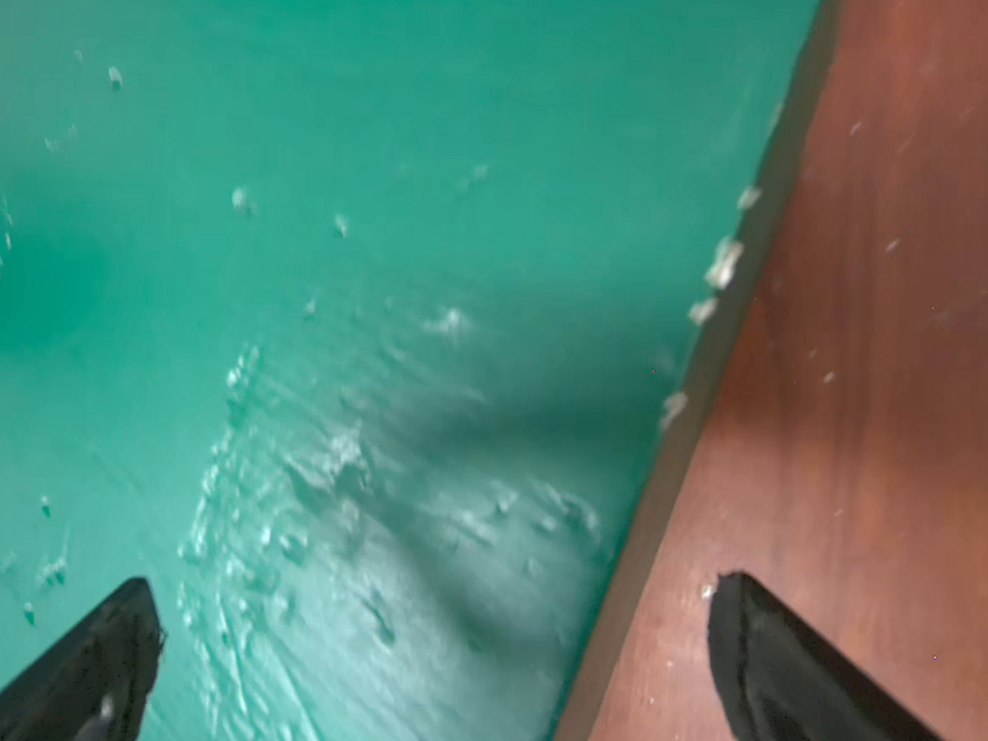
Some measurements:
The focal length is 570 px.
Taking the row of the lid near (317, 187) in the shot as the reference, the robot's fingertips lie below it.
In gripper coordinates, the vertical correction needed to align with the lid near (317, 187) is 48 mm up.
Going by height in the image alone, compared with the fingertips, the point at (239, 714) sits lower.
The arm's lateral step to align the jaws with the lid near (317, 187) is 32 mm to the left.
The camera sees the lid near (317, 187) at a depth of 137 mm.
